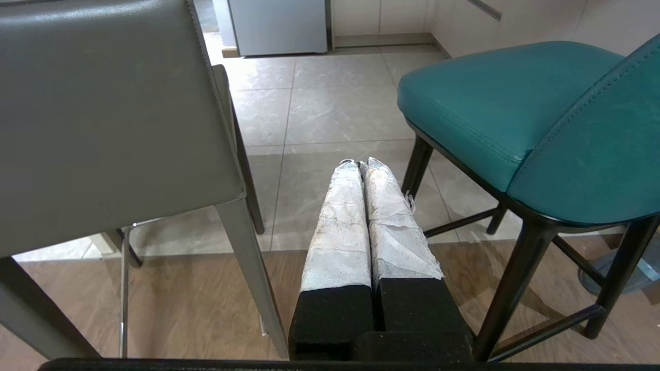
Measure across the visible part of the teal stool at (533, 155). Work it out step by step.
Real span ~ 60.0 cm
Opposite edges: (526, 45), (545, 339)
Span in the image = sqrt((545 - 526)**2 + (339 - 45)**2) = 295 px
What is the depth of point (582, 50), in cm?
60.6
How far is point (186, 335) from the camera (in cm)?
86.8
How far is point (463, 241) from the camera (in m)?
1.065
